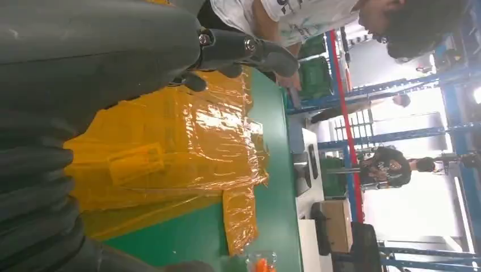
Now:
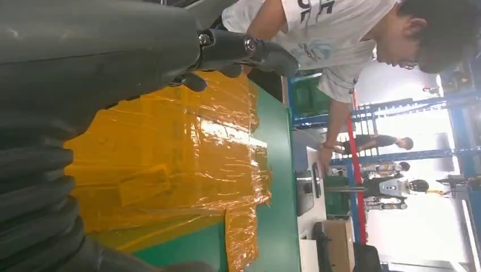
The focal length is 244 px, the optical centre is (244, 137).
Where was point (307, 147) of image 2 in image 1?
[303, 129]
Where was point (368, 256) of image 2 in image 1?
[365, 235]
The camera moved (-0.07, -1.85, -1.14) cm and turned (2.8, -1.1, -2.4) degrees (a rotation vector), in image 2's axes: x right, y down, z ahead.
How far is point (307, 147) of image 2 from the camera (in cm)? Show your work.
Match in image 1: (303, 129)
Lens distortion: small
With the camera's turn undone = (303, 129) rotated by (-2.8, 1.1, 2.4) degrees = (308, 144)
Parallax in y = 144 - 147 = -3 px, too small to triangulate
Estimated depth ≈ 108.4 cm
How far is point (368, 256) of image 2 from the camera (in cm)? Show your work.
Match in image 1: (365, 235)
Lens distortion: small
With the camera's turn undone = (365, 235) rotated by (-2.8, 1.1, 2.4) degrees = (369, 255)
Parallax in x = 369 - 368 = 1 px, too small to triangulate
Estimated depth ≈ 154.3 cm
